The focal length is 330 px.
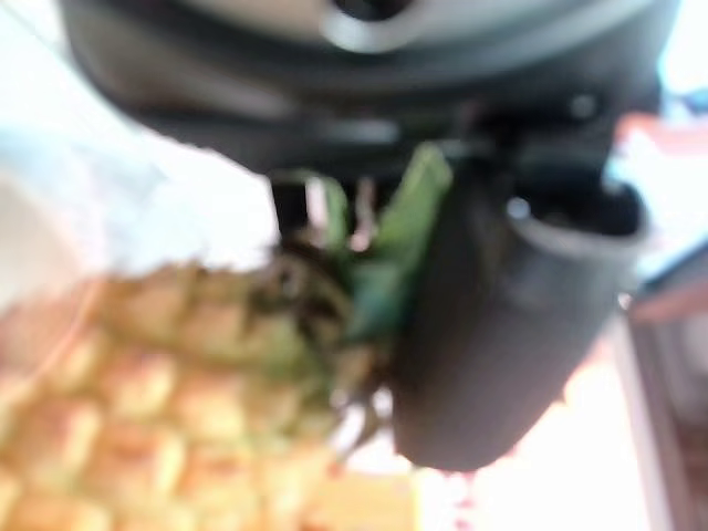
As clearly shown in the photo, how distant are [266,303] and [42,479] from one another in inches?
1.70

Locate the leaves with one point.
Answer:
[389,250]

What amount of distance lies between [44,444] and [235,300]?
0.035m

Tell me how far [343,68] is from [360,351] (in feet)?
0.166

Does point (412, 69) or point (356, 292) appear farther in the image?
point (356, 292)

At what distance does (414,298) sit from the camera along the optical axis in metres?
0.062

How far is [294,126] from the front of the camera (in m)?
0.052

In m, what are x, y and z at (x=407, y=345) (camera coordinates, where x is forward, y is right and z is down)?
(0.063, 0.007, 0.013)

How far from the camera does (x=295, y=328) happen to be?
0.070m

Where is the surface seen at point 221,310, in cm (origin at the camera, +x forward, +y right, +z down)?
(6.6, -2.9, 0.6)

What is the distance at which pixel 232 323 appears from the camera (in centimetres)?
6.6

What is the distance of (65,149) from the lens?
0.549ft

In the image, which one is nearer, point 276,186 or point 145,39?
point 145,39

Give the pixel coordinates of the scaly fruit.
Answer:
[143, 387]

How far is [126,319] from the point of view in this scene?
0.198ft

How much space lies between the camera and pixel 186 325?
63mm

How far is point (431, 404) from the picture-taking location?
0.197ft

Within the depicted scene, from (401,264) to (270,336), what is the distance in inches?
1.20

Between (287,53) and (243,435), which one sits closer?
(287,53)
